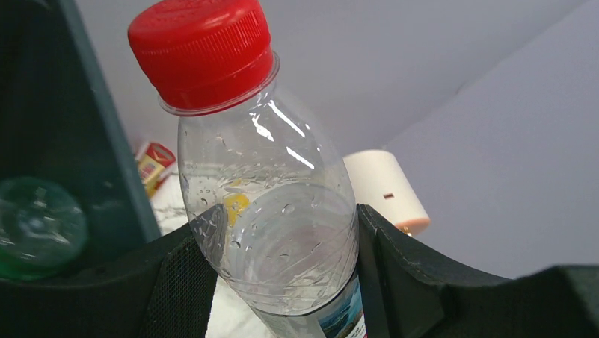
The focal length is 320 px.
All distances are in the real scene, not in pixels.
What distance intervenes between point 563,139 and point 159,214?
843 millimetres

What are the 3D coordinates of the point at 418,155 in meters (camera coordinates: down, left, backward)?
(-0.039, -0.342, -0.926)

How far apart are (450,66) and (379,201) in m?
0.353

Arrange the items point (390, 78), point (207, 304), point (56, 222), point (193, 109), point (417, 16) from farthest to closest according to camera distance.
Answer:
point (390, 78) > point (417, 16) > point (56, 222) > point (207, 304) > point (193, 109)

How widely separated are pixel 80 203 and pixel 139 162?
326 mm

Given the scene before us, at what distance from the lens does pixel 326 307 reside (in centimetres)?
12.1

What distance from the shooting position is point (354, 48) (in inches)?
21.22

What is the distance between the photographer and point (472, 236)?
81.2cm

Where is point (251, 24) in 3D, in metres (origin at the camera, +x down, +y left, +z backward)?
(-0.035, 0.012, -0.079)

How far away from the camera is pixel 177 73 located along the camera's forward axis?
0.078m

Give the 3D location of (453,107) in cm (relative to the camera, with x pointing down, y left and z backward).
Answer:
(-16.5, -41.4, -86.1)

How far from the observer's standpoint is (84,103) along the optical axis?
219 millimetres

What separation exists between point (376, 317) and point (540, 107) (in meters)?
0.837

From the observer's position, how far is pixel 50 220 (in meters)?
0.206

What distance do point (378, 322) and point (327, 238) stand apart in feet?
0.100

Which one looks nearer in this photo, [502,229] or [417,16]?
[417,16]

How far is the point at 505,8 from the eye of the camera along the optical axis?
59.0 cm

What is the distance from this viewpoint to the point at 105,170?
0.675 feet

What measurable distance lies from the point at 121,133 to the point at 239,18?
0.561 feet

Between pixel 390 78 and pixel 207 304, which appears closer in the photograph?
pixel 207 304

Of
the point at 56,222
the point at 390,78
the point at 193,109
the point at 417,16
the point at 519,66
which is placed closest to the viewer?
the point at 193,109

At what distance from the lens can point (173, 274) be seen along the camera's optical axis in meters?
0.089
